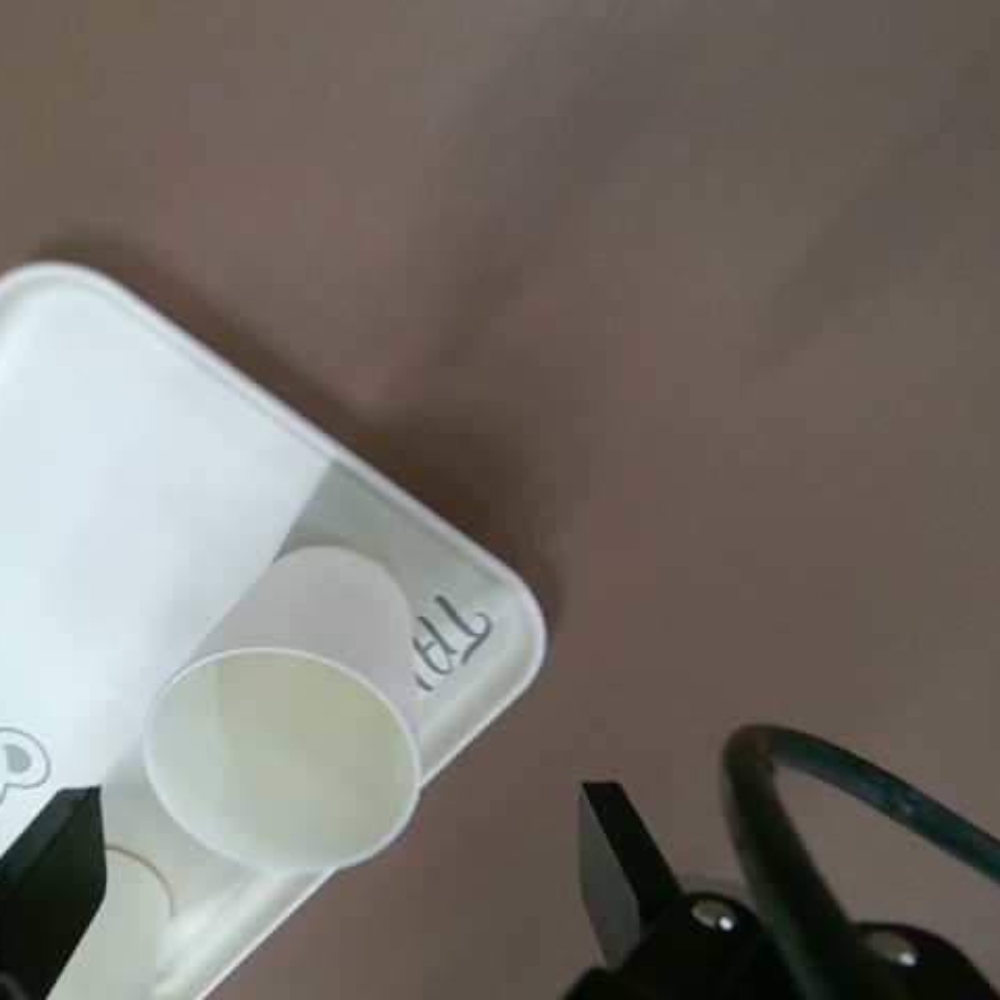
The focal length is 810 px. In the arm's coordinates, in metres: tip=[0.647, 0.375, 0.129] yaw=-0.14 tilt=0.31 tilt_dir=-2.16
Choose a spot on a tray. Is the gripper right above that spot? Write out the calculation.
Tray: pixel (94, 488)
Spot straight below the gripper: (373, 670)
Gap right in the picture ≈ -0.111 m
Gap up in the picture ≈ 0.014 m
Picture right, in the arm's axes = (cos(yaw), sin(yaw)) = (cos(-0.14), sin(-0.14)) = (0.990, -0.140)
Picture up, in the arm's axes = (-sin(yaw), cos(yaw)) = (0.140, 0.990)
Move = gap right × picture right + gap up × picture up = -0.111 × (0.990, -0.140) + 0.014 × (0.140, 0.990) = (-0.108, 0.029) m
Goal = tip + move = (0.647, 0.375) + (-0.108, 0.029) = (0.539, 0.404) m
Length of the move = √((-0.108)² + 0.029²) = 0.112 m
Lined up (within 0.02 m)? 0.112 ≥ 0.02, so no
